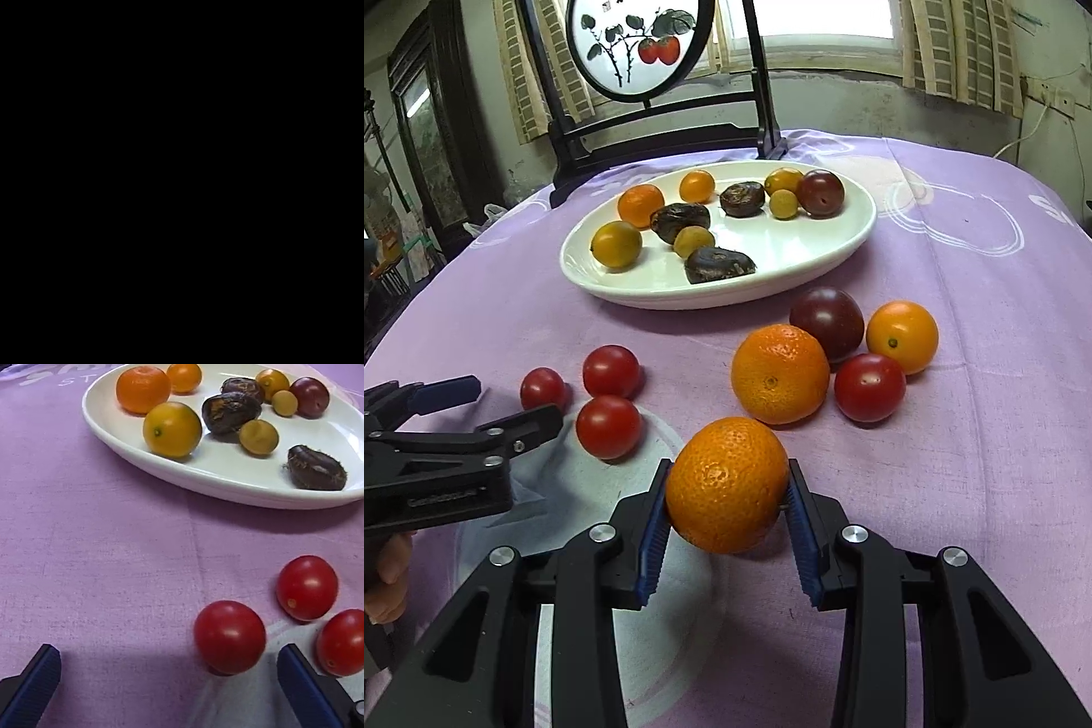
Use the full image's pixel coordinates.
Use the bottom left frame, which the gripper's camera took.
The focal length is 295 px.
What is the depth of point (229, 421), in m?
0.182
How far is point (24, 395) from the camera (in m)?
0.266
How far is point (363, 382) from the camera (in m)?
0.346
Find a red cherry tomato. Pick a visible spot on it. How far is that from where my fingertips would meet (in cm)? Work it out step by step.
Where the fingertips would meet: pixel (168, 646), depth ~ 13.1 cm
Red cherry tomato: pixel (229, 636), depth ~ 10.7 cm
Ahead = object depth - fingertip depth = 10.7 - 13.1 = -2.4 cm
Right of the fingertips ~ 2.3 cm
Down from the fingertips ~ -1.0 cm
Distance = sqrt(ahead**2 + right**2 + down**2) = sqrt((-2.4)**2 + 2.3**2 + (-1.0)**2) = 3.5 cm
